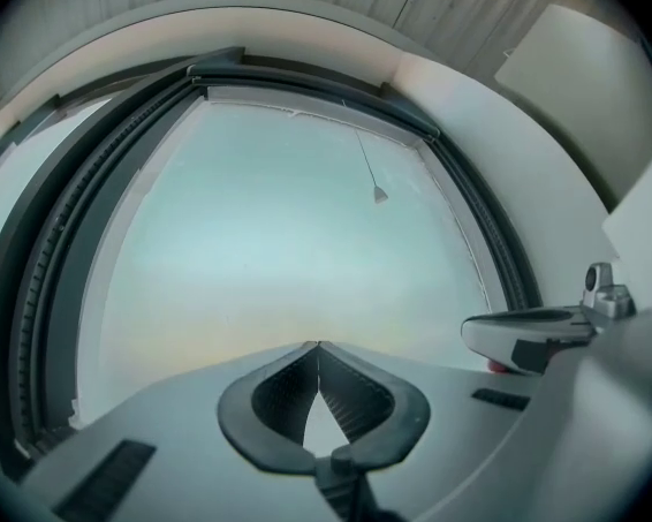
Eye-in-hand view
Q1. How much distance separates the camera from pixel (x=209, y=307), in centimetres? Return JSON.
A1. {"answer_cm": 16.8}

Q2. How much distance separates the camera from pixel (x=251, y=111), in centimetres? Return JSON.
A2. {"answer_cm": 36.9}

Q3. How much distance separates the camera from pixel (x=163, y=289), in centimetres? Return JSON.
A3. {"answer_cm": 15.5}

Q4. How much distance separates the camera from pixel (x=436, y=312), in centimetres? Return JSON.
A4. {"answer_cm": 26.9}

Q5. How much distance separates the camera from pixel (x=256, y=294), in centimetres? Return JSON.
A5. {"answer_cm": 19.3}

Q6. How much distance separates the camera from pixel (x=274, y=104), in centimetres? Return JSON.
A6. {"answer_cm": 39.9}

